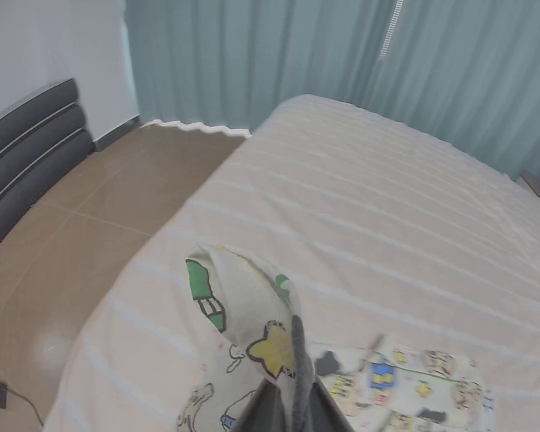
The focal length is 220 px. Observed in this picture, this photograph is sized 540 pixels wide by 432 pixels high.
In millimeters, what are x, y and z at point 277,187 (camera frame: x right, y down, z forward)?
(16, -62, 484)

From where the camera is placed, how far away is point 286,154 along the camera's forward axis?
1.949 ft

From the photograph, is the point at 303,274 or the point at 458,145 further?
the point at 458,145

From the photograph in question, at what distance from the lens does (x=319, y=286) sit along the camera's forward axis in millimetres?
313

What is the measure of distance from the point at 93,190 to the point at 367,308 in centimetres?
152.1

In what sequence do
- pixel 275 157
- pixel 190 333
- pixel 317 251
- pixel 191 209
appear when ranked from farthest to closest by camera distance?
pixel 275 157, pixel 191 209, pixel 317 251, pixel 190 333

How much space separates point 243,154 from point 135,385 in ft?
1.76

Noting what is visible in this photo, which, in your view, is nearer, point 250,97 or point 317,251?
point 317,251

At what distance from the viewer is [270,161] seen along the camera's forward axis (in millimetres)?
562

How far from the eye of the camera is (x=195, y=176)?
1290 millimetres

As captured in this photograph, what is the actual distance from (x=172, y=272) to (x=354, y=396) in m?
0.29

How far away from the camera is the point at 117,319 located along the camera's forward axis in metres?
0.25

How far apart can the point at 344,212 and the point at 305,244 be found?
12.8cm

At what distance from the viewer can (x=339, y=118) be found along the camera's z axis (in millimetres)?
873

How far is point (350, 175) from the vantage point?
1.805 feet

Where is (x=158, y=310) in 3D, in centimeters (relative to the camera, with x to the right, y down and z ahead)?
(-15.4, 12.2, 26.8)

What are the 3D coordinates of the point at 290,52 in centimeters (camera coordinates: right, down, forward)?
(9.9, -96.7, 118.1)

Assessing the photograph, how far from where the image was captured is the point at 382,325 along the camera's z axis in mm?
270

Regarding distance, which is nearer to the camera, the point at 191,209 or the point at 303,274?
the point at 303,274

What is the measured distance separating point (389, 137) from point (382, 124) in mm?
148

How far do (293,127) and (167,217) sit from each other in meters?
0.70

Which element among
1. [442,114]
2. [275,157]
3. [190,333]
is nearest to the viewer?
[190,333]

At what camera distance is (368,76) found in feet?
3.64
